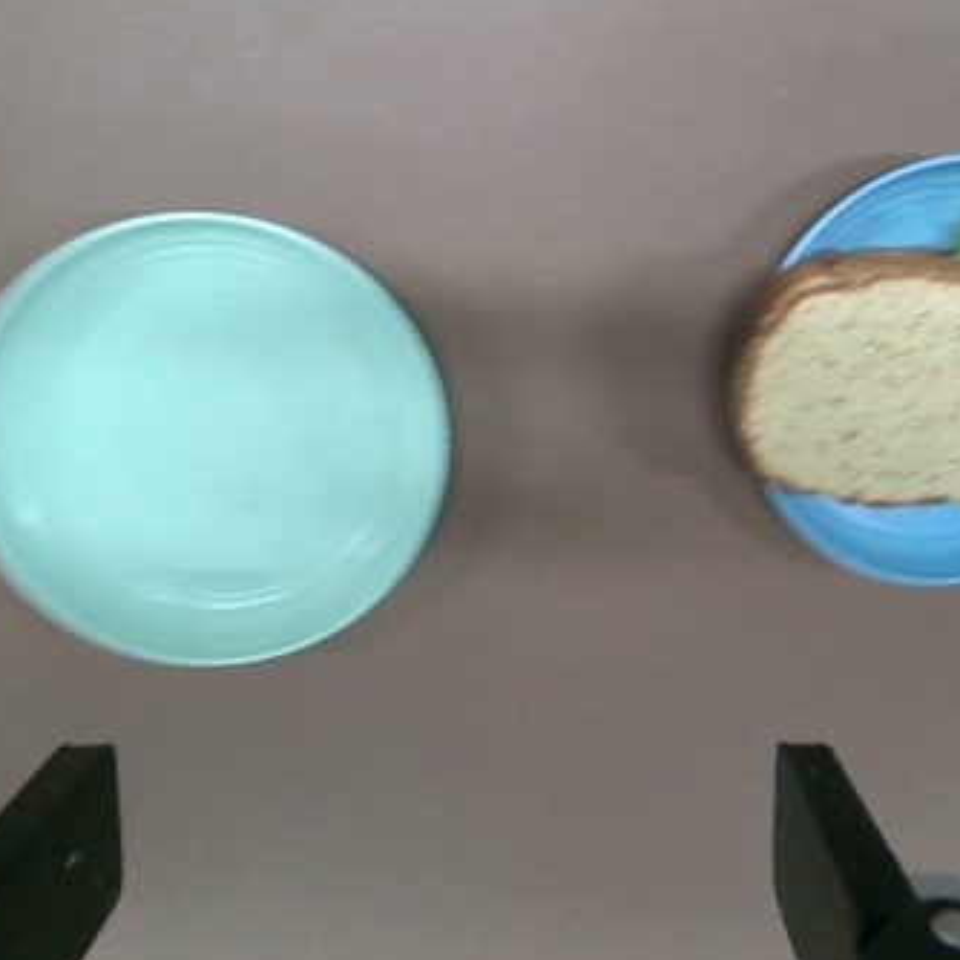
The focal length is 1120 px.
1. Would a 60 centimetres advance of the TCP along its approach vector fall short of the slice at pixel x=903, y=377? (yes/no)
no
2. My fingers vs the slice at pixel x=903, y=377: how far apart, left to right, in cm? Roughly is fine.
Approximately 17 centimetres right.
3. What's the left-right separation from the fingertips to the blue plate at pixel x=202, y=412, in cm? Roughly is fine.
Should be 13 centimetres left.
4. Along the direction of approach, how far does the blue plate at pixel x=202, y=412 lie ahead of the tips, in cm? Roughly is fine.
32 centimetres or so.
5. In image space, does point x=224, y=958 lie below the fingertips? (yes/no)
Yes.
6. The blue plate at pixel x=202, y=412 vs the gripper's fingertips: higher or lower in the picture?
The blue plate at pixel x=202, y=412 is higher in the picture.
